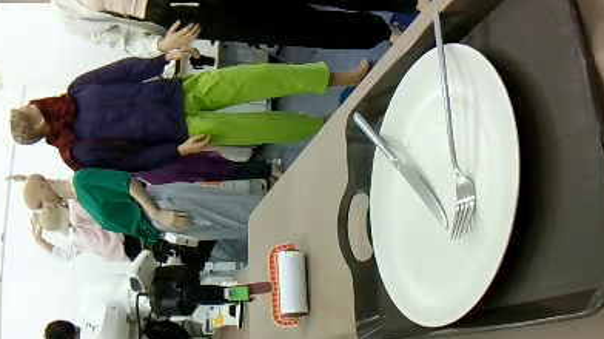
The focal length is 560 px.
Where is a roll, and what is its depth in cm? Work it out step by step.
Location: (291, 262)
Endpoints: (291, 250), (293, 314)
Size in the image = √((293 - 291)² + (314 - 250)²) = 64 px
Real size ≈ 10.3 cm
Distance = focal length · real size / size in the image = 560 · 10.3 / 64 = 90.1 cm
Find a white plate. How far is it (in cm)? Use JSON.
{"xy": [435, 275], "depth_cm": 51.7}
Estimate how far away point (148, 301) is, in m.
0.948
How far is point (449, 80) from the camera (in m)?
0.498
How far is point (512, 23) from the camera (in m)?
0.432
